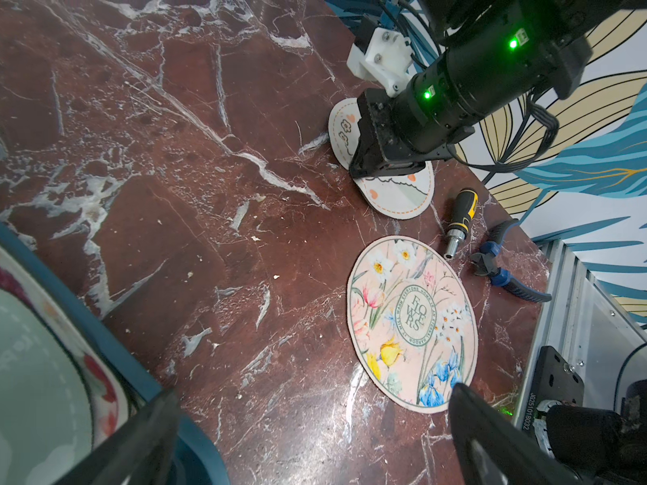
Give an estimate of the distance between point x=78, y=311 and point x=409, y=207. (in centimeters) Looks like 34.3 centimetres.
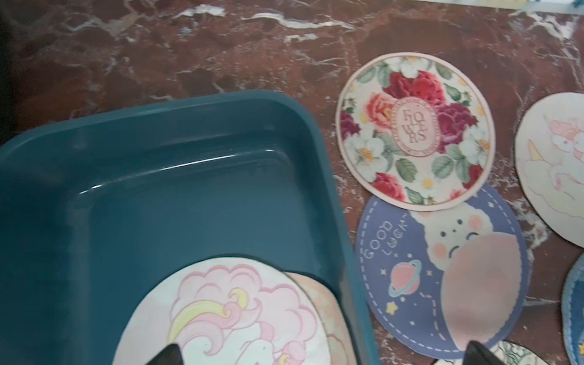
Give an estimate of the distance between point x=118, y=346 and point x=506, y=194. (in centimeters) Looks like 39.5 centimetres.
